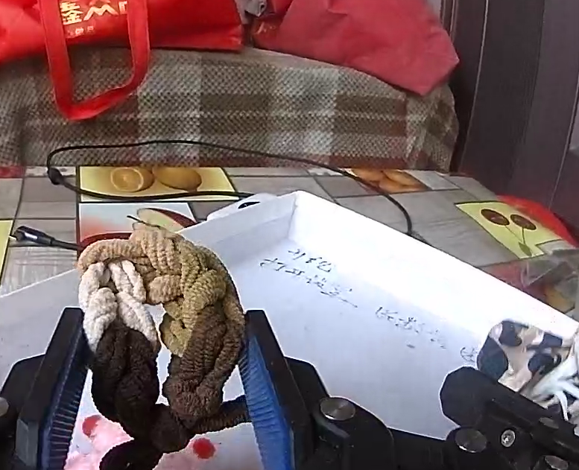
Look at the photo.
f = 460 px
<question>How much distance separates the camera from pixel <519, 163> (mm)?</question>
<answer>850 mm</answer>
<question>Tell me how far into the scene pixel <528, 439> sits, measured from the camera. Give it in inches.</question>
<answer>4.4 in</answer>
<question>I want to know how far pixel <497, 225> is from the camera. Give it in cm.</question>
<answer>51.2 cm</answer>
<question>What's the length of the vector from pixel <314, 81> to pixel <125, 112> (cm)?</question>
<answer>26.5 cm</answer>
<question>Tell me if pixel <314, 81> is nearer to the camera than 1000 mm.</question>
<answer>yes</answer>
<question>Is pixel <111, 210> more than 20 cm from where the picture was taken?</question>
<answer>yes</answer>
